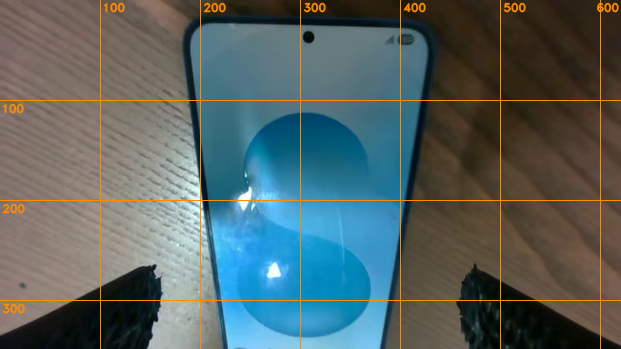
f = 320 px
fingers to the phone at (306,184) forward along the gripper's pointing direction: 3 centimetres
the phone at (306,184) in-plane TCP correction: 0 centimetres to the left, 2 centimetres up
